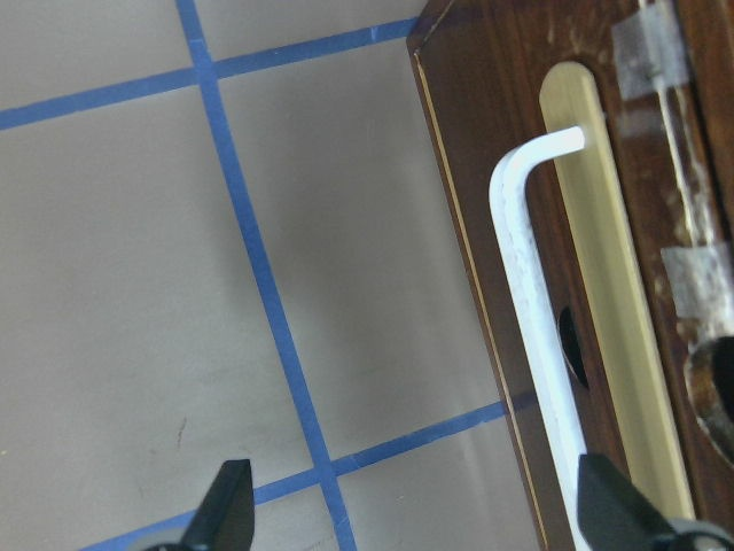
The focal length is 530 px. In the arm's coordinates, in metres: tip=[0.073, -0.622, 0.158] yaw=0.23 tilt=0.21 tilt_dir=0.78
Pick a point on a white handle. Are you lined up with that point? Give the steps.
White handle: pixel (508, 206)
Where the gripper would land: (344, 373)
Gap right in the image ≈ 0.034 m
Gap up in the image ≈ 0.080 m
Image right, in the arm's axes = (cos(yaw), sin(yaw)) = (cos(0.23), sin(0.23)) = (0.974, 0.228)
Image up, in the arm's axes = (-sin(yaw), cos(yaw)) = (-0.228, 0.974)
Move = gap right × image right + gap up × image up = 0.034 × (0.974, 0.228) + 0.080 × (-0.228, 0.974) = (0.015, 0.086) m
Goal = tip + move = (0.073, -0.622) + (0.015, 0.086) = (0.088, -0.536) m
Distance to move = √(0.015² + 0.086²) = 0.087 m
Lined up (within 0.02 m)? 0.087 ≥ 0.02, so no
